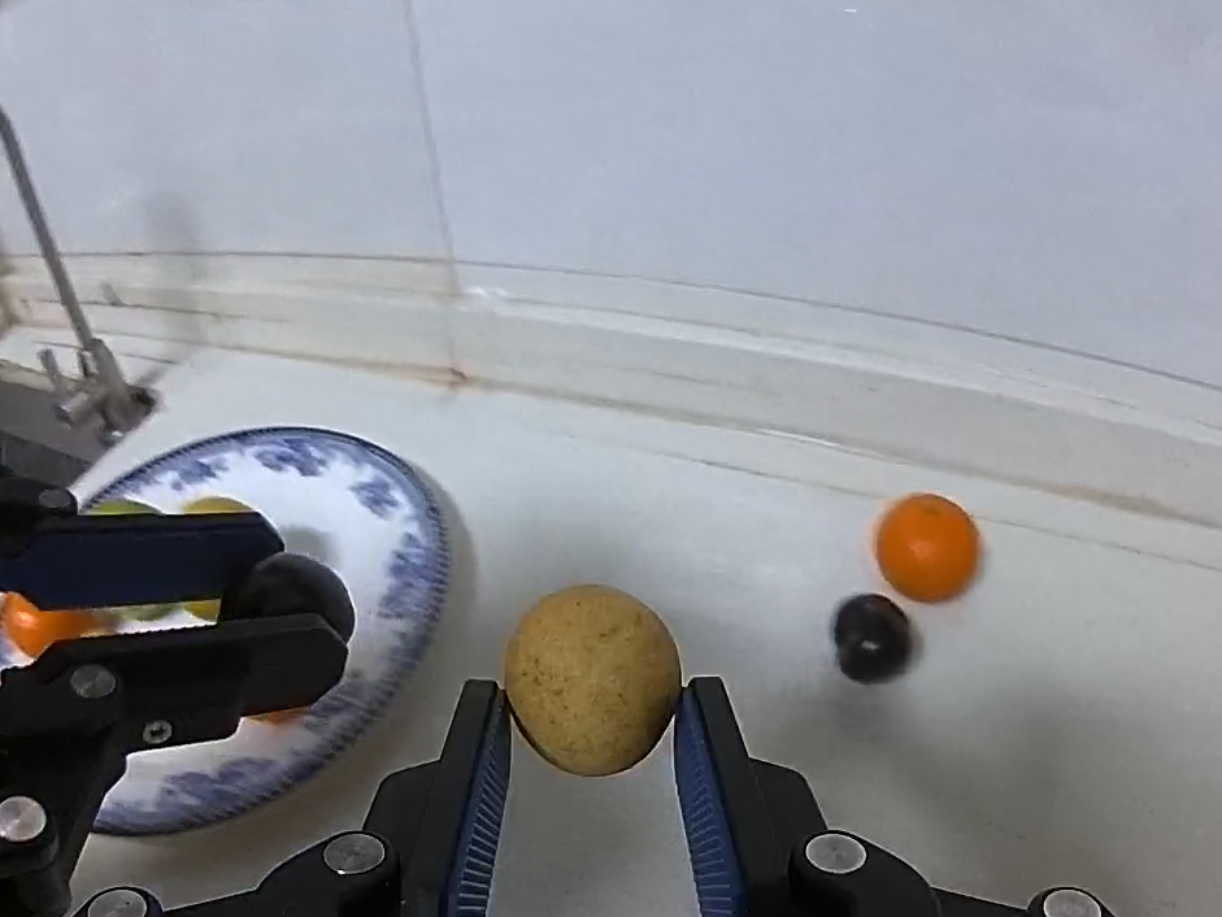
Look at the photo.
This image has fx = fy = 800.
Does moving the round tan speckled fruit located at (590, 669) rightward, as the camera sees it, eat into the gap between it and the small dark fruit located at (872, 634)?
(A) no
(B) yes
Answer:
B
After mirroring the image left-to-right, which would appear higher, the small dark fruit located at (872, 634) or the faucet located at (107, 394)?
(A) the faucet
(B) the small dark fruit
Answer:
A
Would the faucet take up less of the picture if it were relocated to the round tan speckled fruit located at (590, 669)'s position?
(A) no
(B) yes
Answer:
A
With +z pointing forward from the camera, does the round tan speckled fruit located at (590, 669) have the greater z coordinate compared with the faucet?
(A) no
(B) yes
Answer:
A
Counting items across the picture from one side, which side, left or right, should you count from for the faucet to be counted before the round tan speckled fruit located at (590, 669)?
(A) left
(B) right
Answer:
A
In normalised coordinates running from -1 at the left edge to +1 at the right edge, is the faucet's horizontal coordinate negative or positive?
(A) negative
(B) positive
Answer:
A
